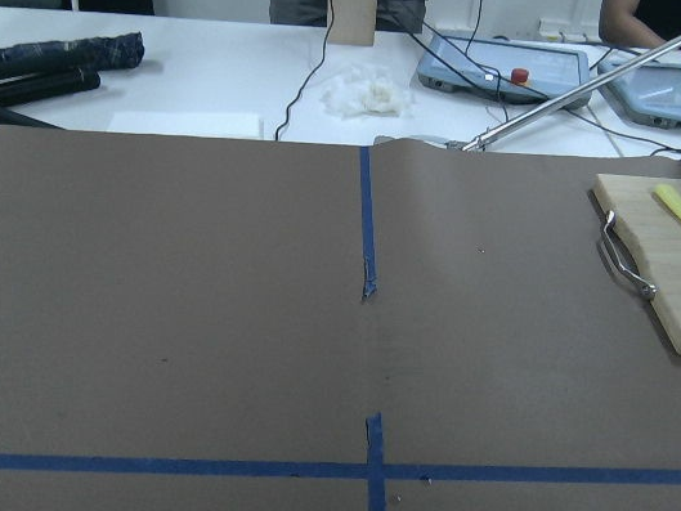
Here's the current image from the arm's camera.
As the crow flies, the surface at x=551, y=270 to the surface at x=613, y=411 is 14.7 centimetres.
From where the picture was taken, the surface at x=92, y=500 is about 33.5 centimetres away.
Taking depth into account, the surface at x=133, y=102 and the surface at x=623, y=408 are 83.0 centimetres apart.
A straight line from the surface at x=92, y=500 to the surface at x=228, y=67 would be 88.2 centimetres long.
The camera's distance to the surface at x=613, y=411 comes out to 39.6 centimetres.
